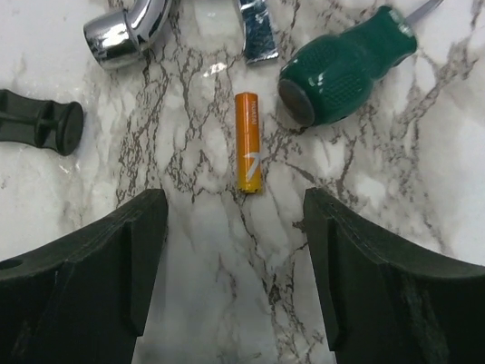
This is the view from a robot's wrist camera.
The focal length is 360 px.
left or right from the fingertips to the green-handled screwdriver at (346, 65) ... right
fingertips to the battery at (248, 141) (millimeters) ... 24
the green-handled screwdriver at (346, 65) ahead of fingertips along the gripper's axis (millimeters) ... 30
